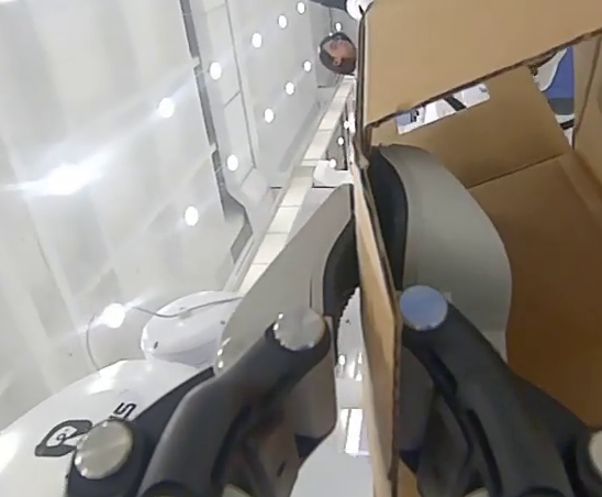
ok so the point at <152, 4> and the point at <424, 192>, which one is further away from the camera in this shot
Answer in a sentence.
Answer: The point at <152, 4> is farther.
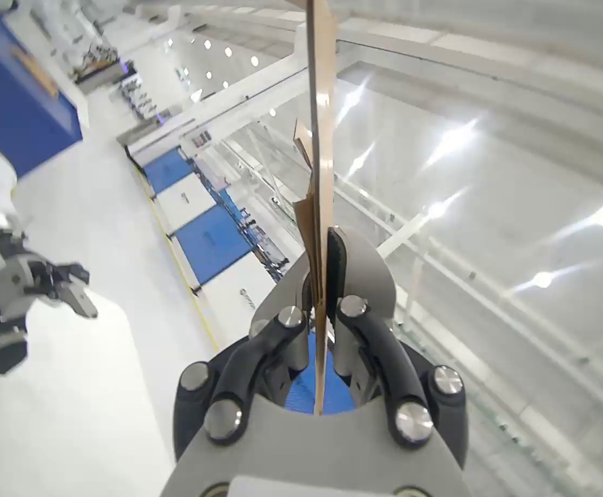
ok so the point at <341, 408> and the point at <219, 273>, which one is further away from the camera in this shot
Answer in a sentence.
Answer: The point at <219, 273> is farther.
